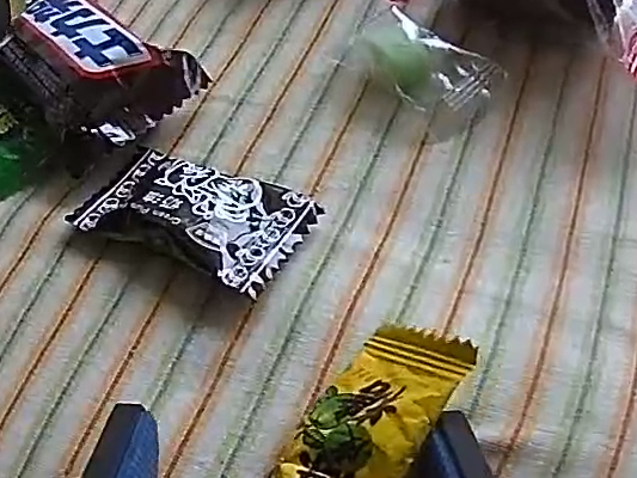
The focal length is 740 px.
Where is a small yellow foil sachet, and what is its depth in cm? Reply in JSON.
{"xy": [344, 465], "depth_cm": 11.2}
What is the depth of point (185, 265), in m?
0.156
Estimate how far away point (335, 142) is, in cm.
17.1
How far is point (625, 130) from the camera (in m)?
0.159
